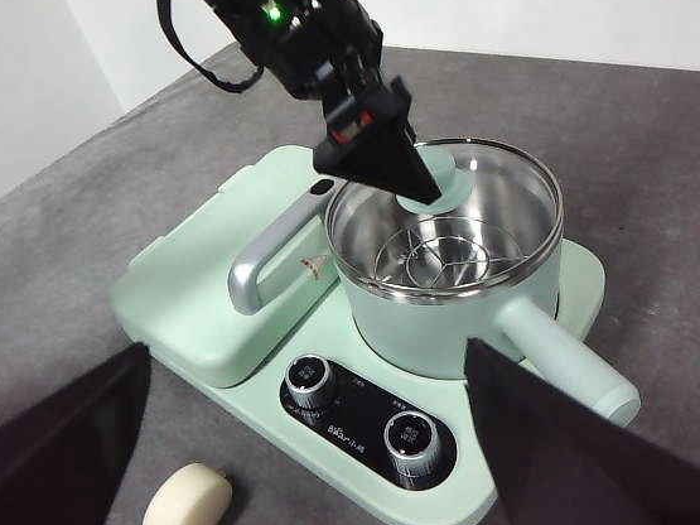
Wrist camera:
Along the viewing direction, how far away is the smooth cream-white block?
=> I'd say 389 mm.
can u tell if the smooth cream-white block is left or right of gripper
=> Confirmed: left.
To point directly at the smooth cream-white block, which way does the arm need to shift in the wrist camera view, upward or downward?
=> Down, toward the smooth cream-white block.
